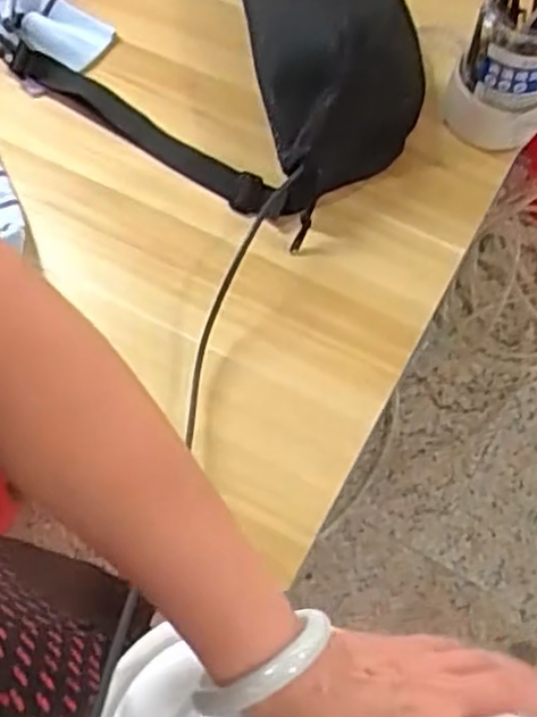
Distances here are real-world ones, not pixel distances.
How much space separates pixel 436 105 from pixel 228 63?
7.28 inches

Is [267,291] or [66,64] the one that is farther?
[66,64]

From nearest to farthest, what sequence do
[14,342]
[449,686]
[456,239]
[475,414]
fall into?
[14,342] < [449,686] < [456,239] < [475,414]

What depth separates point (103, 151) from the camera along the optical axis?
70.4 cm

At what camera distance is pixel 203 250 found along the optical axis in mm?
660

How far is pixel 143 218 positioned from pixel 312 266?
0.147m

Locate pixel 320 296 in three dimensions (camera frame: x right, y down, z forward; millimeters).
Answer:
(41, -48, 647)

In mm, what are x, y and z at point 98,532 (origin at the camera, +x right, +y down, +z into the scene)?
(-65, 67, 300)

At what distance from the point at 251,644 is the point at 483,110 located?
1.676 feet

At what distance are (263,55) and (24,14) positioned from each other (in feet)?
0.717

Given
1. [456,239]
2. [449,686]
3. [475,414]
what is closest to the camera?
[449,686]

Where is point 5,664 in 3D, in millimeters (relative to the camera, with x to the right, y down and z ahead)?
(-124, 144, 362)

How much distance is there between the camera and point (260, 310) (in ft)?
2.077

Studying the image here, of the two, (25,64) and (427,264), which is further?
(25,64)

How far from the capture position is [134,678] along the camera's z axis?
1.303ft

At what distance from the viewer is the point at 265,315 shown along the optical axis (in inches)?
24.90

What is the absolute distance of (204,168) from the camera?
688 mm

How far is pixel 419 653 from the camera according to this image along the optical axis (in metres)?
0.360

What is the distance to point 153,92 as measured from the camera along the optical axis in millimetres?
724

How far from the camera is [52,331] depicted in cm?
26.6

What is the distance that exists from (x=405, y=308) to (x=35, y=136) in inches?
13.74

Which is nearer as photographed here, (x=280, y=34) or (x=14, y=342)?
(x=14, y=342)

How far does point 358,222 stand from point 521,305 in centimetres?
81.5
